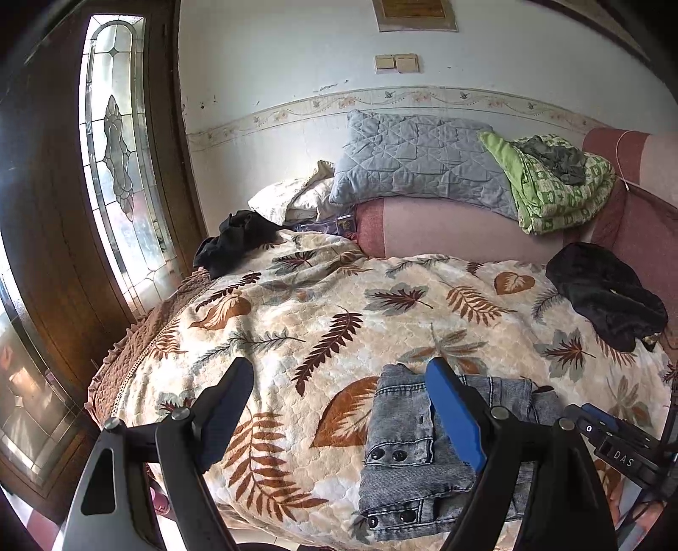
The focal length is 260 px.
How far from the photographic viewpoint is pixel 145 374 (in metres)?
0.399

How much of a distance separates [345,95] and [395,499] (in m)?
1.188

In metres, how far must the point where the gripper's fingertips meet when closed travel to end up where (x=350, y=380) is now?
0.282

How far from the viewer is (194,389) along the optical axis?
14.85 inches

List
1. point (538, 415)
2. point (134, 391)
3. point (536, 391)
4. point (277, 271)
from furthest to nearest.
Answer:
point (277, 271) → point (134, 391) → point (536, 391) → point (538, 415)

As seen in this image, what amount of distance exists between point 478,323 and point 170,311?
2.453 feet

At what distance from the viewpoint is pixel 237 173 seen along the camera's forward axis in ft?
3.708

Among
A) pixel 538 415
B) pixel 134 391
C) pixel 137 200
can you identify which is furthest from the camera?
pixel 137 200

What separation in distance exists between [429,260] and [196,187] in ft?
4.025

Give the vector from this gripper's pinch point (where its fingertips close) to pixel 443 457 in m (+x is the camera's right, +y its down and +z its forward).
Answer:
(0.110, 0.139, 0.084)

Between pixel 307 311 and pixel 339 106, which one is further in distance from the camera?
pixel 339 106

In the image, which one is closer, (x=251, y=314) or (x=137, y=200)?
(x=251, y=314)

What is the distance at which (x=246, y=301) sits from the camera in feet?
1.884

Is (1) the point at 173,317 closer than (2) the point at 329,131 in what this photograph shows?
Yes

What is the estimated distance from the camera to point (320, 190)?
83.6 centimetres

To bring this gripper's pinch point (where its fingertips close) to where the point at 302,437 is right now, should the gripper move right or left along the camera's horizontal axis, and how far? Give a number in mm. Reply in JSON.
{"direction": "left", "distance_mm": 47}

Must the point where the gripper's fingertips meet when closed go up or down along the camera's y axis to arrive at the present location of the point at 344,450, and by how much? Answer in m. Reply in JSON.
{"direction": "down", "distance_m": 0.165}

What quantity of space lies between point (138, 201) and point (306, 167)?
77.6 cm

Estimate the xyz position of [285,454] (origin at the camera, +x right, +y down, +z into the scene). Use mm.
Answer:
(-68, 208, 281)

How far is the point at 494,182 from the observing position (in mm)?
618

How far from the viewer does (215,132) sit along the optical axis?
40.97 inches

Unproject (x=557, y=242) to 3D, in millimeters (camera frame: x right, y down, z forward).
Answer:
(701, -156, 600)

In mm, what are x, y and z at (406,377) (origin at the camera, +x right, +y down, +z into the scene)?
(92, 117, 331)

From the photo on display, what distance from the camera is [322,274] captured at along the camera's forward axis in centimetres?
69.2

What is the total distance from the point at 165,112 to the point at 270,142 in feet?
1.979

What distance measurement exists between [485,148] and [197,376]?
985 mm

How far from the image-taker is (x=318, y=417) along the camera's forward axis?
1.087 feet
